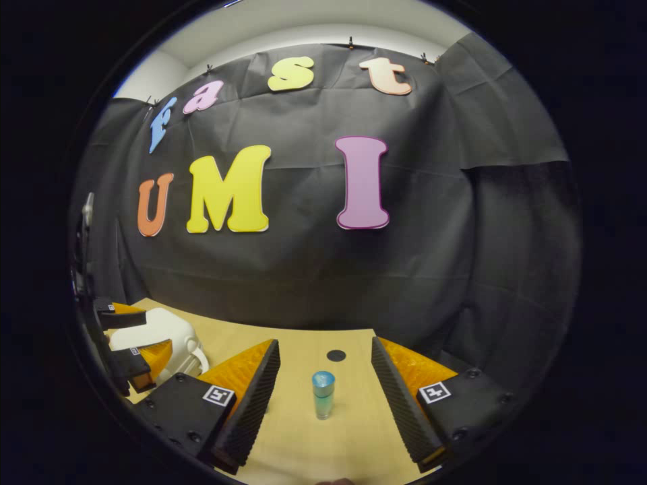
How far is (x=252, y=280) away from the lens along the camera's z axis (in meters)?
0.682

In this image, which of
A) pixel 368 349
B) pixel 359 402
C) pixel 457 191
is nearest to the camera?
pixel 359 402

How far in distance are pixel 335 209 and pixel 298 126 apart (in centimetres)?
38.7

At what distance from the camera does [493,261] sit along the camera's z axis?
23.68 inches

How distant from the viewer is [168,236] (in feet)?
2.446

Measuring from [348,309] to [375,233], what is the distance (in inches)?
12.02

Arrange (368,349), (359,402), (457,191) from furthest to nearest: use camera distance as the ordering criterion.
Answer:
1. (457,191)
2. (368,349)
3. (359,402)

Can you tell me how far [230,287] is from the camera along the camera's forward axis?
692 millimetres

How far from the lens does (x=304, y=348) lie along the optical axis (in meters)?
0.568

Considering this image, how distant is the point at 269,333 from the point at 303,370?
0.769ft

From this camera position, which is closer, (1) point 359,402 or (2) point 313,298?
(1) point 359,402

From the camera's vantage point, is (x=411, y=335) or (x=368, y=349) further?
(x=411, y=335)

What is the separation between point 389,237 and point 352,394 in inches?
20.70

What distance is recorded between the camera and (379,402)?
325 mm

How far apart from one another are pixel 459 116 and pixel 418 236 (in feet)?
2.209

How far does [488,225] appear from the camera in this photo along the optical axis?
0.624 m

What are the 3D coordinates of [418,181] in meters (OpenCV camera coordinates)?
(0.327, -0.240, 0.649)

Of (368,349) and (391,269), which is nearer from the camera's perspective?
(368,349)

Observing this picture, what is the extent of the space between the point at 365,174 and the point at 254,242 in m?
0.433

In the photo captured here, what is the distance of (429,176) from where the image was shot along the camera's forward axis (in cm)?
65.0

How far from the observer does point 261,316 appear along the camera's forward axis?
0.701m

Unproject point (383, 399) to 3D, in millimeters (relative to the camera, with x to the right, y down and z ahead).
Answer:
(133, 399, 334)

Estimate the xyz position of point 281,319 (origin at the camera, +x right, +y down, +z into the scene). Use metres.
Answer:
(-0.152, 0.312, 0.699)
